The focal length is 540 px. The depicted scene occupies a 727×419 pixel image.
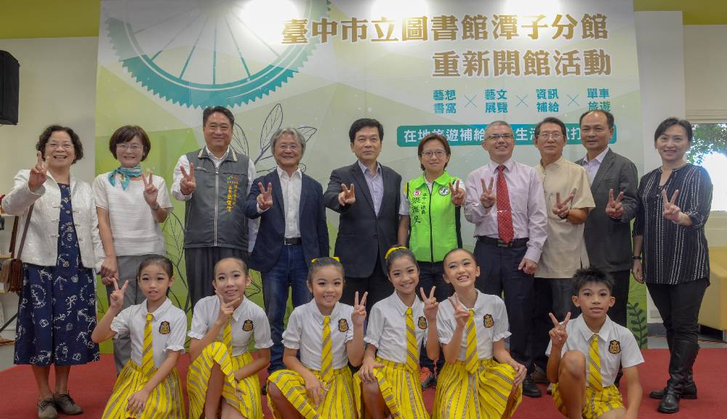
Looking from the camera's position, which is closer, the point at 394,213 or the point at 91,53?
the point at 394,213

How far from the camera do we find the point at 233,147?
4449 millimetres

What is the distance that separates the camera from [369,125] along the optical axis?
332cm

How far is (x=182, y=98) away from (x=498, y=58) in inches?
104

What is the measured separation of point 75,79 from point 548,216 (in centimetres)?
480

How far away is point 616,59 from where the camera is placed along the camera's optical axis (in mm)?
4457

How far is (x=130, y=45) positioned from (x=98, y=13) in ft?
2.57

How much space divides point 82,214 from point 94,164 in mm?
2831

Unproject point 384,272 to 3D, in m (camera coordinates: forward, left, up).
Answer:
(3.24, -0.12, -0.38)

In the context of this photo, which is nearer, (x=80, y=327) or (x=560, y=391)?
(x=560, y=391)

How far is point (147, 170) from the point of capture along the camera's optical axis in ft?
14.6

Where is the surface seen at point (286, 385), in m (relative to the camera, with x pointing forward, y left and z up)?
(2.40, 0.34, -0.78)

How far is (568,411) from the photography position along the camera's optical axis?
7.92 feet

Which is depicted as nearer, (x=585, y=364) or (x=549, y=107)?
(x=585, y=364)

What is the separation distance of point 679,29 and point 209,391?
5227 millimetres

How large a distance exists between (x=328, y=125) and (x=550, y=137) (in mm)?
1897

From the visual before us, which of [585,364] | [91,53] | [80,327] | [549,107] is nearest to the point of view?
[585,364]

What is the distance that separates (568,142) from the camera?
4.45 m

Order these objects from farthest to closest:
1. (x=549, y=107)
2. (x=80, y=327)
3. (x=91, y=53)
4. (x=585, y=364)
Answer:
1. (x=91, y=53)
2. (x=549, y=107)
3. (x=80, y=327)
4. (x=585, y=364)

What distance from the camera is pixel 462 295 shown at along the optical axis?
8.67ft

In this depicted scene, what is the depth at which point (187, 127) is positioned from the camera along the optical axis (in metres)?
4.48

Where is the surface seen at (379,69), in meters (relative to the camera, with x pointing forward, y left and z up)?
(4.49, -0.13, 1.16)

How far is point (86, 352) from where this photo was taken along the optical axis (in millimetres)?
2926
